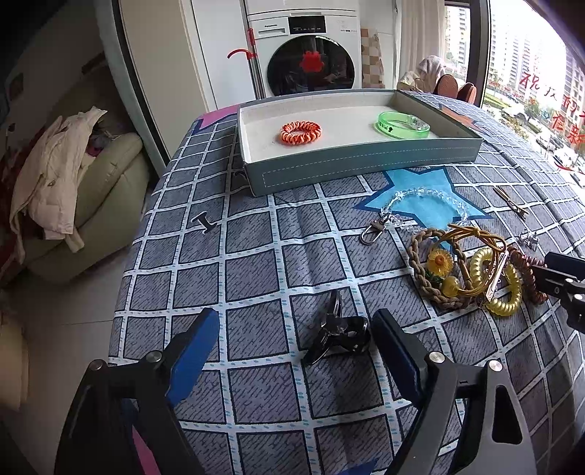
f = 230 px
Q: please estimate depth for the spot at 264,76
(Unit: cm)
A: 93.8 cm
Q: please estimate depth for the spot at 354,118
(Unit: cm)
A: 28.8 cm
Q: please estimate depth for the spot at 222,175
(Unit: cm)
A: 23.0 cm
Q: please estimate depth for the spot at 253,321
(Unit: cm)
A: 12.9 cm
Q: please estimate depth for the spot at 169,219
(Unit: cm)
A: 19.9 cm
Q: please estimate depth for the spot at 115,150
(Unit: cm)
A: 63.1 cm
